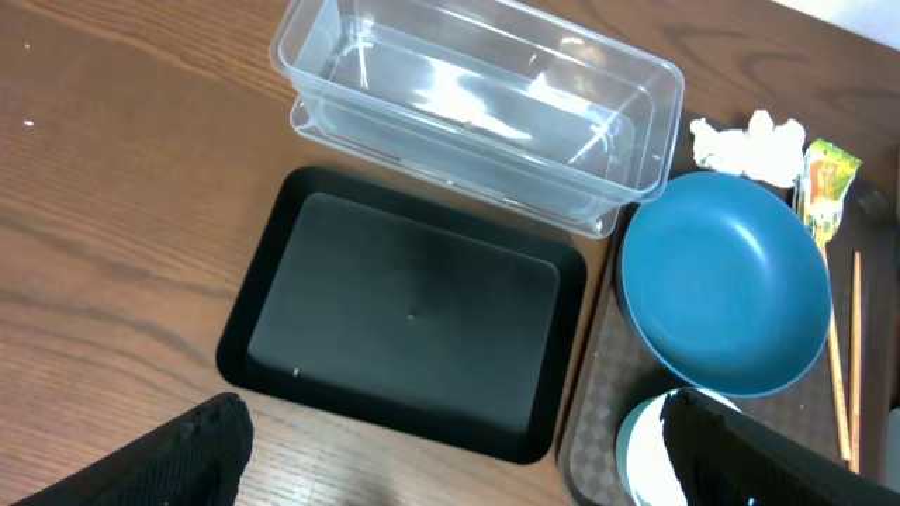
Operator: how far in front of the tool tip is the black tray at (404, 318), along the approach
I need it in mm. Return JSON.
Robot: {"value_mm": 262}
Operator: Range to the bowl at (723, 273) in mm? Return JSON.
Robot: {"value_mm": 446}
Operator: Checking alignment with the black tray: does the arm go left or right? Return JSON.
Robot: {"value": "left"}
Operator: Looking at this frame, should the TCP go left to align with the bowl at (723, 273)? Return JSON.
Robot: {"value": false}
